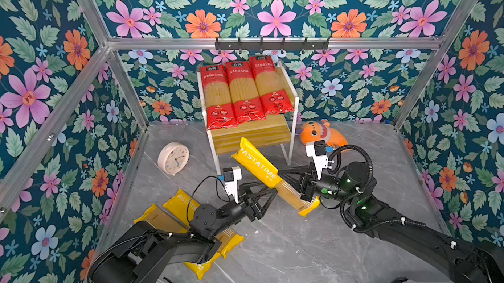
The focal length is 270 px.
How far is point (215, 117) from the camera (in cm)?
75.0
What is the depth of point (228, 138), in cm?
97.0
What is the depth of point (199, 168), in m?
1.085
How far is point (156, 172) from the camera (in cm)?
107.2
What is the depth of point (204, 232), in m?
0.638
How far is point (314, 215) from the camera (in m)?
0.953
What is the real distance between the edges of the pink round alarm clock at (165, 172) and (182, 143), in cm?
12.8
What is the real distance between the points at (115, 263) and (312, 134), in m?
0.812
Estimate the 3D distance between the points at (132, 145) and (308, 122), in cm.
78.8
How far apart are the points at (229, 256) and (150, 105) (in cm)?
75.4
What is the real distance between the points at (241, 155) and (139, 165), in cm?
58.2
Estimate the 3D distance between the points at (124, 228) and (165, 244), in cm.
54.5
